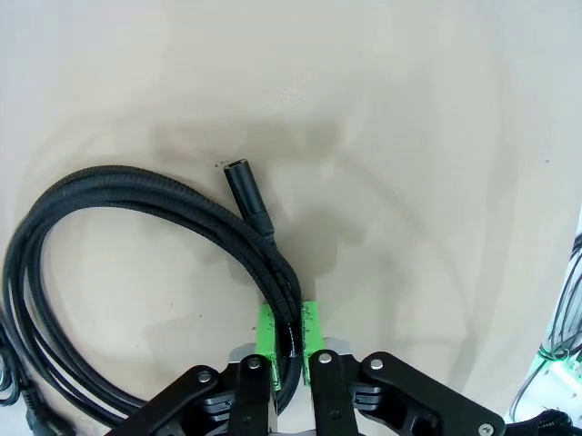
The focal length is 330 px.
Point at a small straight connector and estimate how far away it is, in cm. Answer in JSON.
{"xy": [237, 172], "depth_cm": 12.7}
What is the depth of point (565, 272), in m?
0.175
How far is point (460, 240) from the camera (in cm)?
15.6
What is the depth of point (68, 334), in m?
0.155
